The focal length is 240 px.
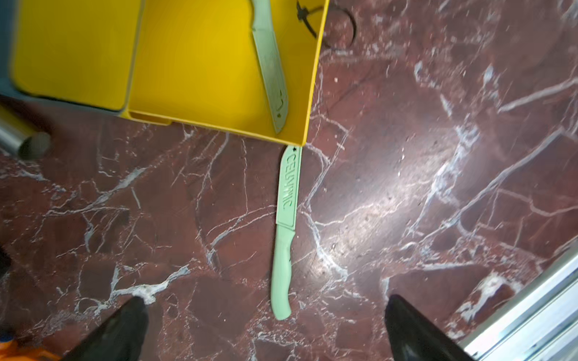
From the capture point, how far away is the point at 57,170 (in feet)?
0.740

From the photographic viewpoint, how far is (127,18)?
0.130 m

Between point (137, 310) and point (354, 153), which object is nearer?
point (137, 310)

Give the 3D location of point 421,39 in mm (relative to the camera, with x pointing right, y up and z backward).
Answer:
(121, 123, -233)

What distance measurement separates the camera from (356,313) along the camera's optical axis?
26.2 centimetres

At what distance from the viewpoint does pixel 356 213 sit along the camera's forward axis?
0.249 m

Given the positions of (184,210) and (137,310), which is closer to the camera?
(137,310)

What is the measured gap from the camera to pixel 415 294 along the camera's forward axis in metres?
0.263

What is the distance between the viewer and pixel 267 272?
0.251 metres

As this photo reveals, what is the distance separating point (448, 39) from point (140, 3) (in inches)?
10.14

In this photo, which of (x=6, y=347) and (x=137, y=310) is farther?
(x=6, y=347)

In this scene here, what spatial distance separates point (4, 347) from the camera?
8.95 inches

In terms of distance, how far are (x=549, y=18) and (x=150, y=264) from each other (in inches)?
17.12

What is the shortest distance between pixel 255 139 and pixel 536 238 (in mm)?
285

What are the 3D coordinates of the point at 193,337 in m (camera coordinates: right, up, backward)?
(-0.101, -0.154, -0.255)

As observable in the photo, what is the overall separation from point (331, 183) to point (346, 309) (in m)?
0.122

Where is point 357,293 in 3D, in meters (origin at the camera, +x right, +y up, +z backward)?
(0.067, -0.105, -0.259)

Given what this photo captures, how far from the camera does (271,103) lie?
0.221 metres

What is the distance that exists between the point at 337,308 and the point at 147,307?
0.196 metres

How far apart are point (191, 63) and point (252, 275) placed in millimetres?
203

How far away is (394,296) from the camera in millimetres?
98
